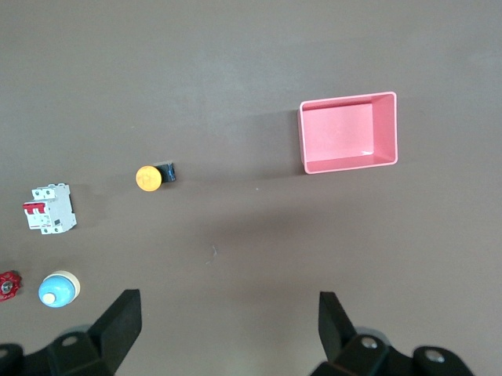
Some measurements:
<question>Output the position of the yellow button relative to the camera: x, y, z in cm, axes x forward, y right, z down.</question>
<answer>(44.9, -15.3, -1.4)</answer>
